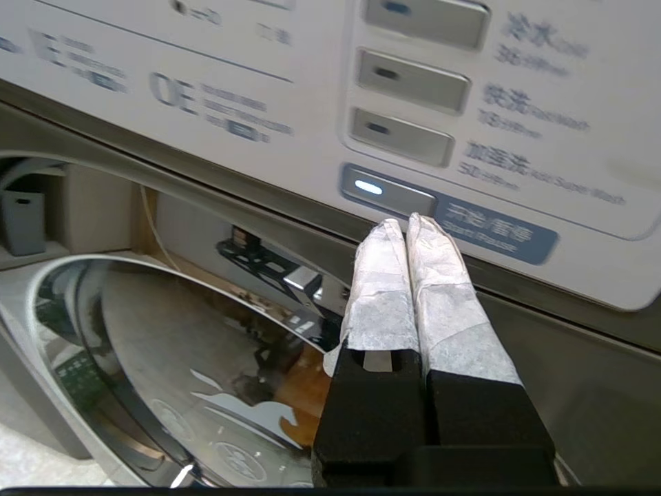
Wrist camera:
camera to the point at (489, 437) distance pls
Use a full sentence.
The estimated depth of the point at (489, 437) from the camera is 67mm.
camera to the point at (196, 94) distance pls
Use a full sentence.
The estimated depth of the point at (196, 94) from the camera is 148mm.
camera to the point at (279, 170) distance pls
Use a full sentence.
The estimated depth of the point at (279, 170) from the camera is 152mm.
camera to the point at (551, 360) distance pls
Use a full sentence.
The estimated depth of the point at (551, 360) from the camera is 159mm.
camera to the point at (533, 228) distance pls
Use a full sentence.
The estimated depth of the point at (533, 228) from the camera is 123mm.
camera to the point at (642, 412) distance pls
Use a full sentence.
The estimated depth of the point at (642, 412) from the camera is 156mm.
